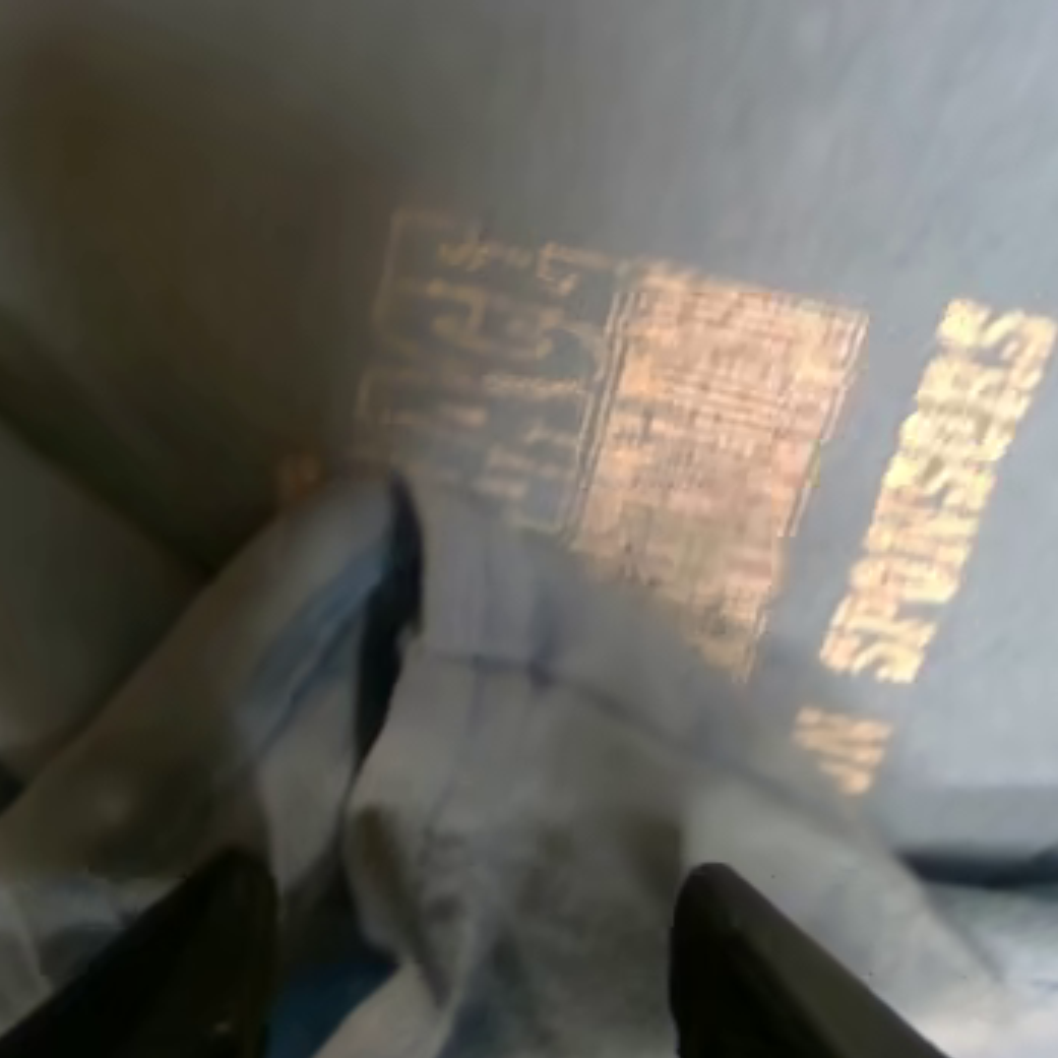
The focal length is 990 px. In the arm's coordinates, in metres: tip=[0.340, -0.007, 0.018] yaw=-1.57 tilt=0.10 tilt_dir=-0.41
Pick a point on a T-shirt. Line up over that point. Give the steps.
T-shirt: at (541, 760)
Spot straight below the gripper: (471, 865)
Error right in the image ≈ 0.007 m
Error up in the image ≈ 0.009 m
Image right, in the arm's axes = (cos(yaw), sin(yaw)) = (cos(-1.57), sin(-1.57)) = (0.001, -1.000)
Image up, in the arm's axes = (-sin(yaw), cos(yaw)) = (1.000, 0.001)
Move = error right × image right + error up × image up = 0.007 × (0.001, -1.000) + 0.009 × (1.000, 0.001) = (0.009, -0.007) m
Target = tip + move = (0.340, -0.007) + (0.009, -0.007) = (0.349, -0.014) m
Length of the move = √(0.009² + (-0.007)²) = 0.011 m
Already lined up (within 0.02 m)? 0.011 < 0.02, so yes
